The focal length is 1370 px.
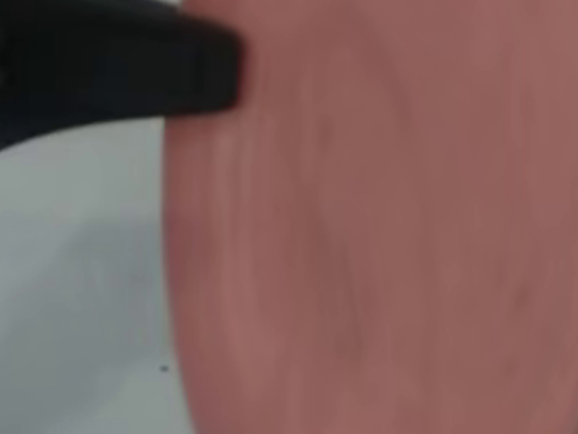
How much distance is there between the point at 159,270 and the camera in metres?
0.58

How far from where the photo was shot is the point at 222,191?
41.1 centimetres

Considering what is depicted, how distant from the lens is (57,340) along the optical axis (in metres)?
0.61

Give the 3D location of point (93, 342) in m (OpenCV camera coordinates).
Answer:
(-0.084, 0.054, 0.591)

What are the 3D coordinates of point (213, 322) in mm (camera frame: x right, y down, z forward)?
(-23, 32, 411)

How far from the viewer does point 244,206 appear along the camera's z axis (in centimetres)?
40.5

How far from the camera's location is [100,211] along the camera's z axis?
630 millimetres

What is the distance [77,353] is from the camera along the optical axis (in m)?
0.59

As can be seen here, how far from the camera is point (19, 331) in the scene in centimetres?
63.1

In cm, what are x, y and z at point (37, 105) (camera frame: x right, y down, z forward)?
(-6.9, -3.1, 38.6)

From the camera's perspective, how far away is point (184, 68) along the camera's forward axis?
387 mm

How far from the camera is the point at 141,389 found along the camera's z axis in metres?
0.56
